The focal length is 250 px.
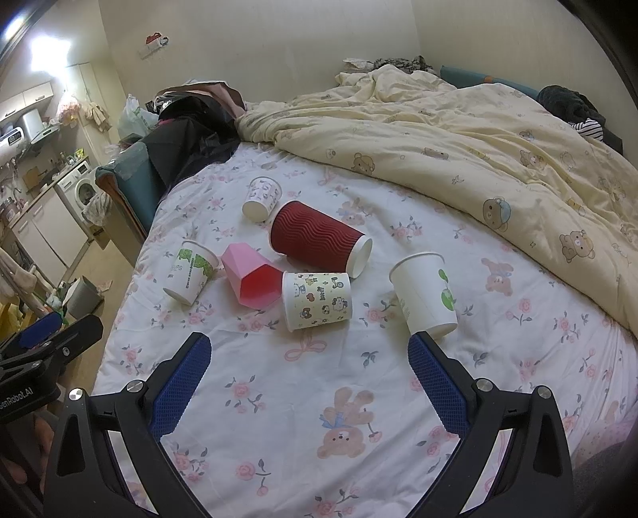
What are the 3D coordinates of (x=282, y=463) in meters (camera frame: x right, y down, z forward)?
(-0.026, 0.190, 0.177)

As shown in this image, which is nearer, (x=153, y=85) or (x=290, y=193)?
(x=290, y=193)

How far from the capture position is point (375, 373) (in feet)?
0.764

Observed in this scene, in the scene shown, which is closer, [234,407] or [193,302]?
[234,407]

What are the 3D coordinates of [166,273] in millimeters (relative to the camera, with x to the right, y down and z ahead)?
(-265, 15, 403)

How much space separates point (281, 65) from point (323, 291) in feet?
5.127

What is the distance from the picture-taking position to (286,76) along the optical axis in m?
1.199

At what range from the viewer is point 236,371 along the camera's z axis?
262 millimetres

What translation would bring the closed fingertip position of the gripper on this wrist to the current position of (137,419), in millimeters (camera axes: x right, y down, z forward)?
(-51, 9, -82)

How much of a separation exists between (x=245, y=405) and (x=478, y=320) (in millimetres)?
283

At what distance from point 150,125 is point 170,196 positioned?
0.673m

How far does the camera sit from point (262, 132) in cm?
75.3

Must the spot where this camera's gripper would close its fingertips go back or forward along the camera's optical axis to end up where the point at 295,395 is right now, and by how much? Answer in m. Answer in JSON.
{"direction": "forward", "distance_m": 0.103}

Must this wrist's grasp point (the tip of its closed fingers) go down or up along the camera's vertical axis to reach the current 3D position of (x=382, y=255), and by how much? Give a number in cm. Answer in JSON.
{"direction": "up", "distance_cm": 5.0}

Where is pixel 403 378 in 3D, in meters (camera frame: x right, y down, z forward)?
(0.098, 0.118, 0.221)

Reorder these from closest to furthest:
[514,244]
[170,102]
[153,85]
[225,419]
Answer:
[225,419]
[514,244]
[170,102]
[153,85]

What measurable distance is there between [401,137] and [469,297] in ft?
1.239

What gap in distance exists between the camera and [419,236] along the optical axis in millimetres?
338

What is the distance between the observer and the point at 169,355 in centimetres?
28.3

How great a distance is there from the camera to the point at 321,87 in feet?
4.127

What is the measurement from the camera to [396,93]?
30.84 inches

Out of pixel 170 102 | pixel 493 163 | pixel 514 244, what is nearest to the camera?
pixel 514 244

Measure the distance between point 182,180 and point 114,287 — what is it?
43.42 inches

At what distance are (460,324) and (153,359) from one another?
0.409 meters

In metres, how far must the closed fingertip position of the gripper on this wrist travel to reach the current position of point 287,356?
0.156

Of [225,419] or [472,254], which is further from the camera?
[472,254]

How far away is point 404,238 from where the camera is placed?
1.140 ft
